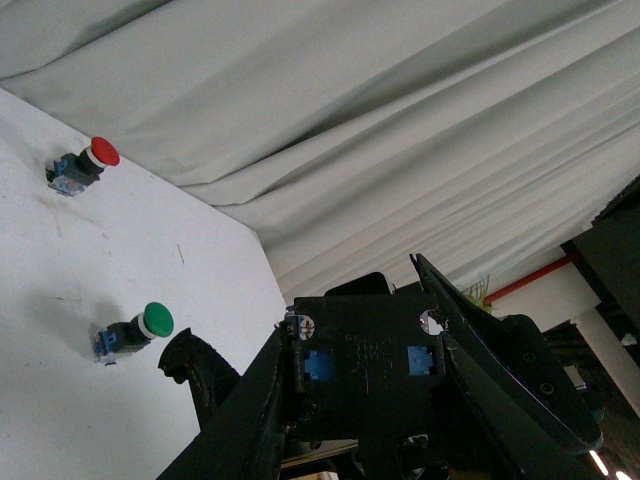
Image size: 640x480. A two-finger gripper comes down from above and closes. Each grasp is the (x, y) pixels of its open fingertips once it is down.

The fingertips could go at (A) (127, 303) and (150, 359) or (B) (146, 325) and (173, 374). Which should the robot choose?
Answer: A

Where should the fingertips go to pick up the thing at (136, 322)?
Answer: [[123, 305], [152, 356]]

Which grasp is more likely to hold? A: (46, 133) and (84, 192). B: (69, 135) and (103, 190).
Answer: B

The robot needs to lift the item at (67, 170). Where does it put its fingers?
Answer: [[68, 151], [107, 175]]

